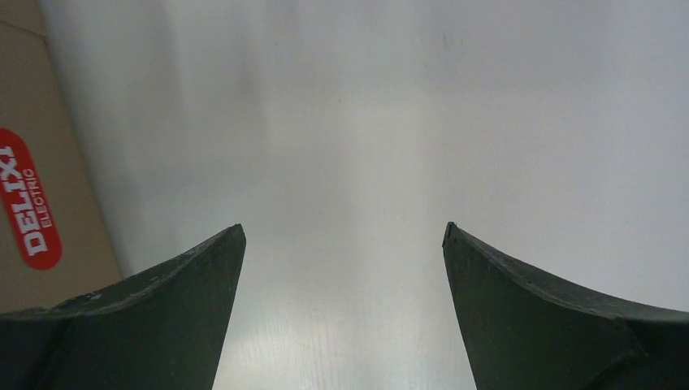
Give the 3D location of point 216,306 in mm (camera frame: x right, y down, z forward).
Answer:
(-44, 37, 117)

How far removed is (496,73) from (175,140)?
0.754ft

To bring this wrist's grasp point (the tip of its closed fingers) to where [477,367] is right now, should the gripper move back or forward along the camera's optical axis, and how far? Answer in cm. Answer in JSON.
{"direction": "back", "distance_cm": 3.8}

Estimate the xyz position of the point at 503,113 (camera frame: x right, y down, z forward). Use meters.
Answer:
(0.110, -0.058, 0.246)

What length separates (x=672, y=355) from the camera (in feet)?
0.159

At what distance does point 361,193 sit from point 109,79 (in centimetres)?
19.4

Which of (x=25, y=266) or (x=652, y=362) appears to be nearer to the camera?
(x=652, y=362)

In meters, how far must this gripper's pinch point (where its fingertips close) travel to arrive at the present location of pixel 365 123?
0.119

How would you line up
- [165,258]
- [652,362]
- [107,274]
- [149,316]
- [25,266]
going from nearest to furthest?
[652,362] < [149,316] < [25,266] < [107,274] < [165,258]

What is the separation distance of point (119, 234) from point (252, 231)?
98 mm

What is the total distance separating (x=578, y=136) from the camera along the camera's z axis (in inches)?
9.77

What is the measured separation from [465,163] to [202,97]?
0.626 ft

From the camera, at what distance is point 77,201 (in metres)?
0.225

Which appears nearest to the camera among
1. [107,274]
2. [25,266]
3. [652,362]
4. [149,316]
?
[652,362]

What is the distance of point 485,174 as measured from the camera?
251mm

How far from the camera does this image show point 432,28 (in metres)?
0.238

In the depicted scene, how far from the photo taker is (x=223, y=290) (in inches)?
4.88

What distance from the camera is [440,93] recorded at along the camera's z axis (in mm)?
244

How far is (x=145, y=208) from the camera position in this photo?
25.4 centimetres

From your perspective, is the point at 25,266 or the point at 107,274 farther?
the point at 107,274

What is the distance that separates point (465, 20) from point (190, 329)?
24.4cm

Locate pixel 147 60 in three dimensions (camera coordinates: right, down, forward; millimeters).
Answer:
(-139, -93, 240)

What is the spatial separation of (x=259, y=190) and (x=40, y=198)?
0.409 ft

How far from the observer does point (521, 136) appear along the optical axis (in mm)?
248

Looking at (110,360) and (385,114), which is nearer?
(110,360)

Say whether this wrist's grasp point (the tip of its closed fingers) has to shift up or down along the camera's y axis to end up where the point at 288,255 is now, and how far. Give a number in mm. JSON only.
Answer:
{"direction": "down", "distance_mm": 28}

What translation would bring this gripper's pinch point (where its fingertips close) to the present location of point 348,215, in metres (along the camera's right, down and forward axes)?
(0.003, -0.002, 0.106)
